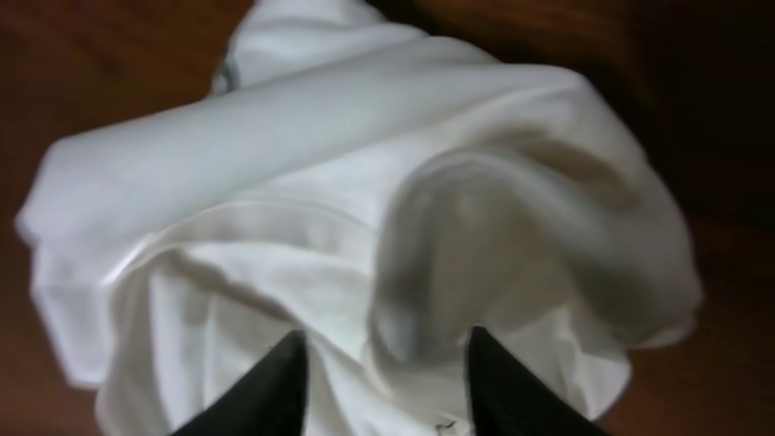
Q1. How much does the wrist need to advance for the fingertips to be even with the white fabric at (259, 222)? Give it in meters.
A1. 0.048 meters

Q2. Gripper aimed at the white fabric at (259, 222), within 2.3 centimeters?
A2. no

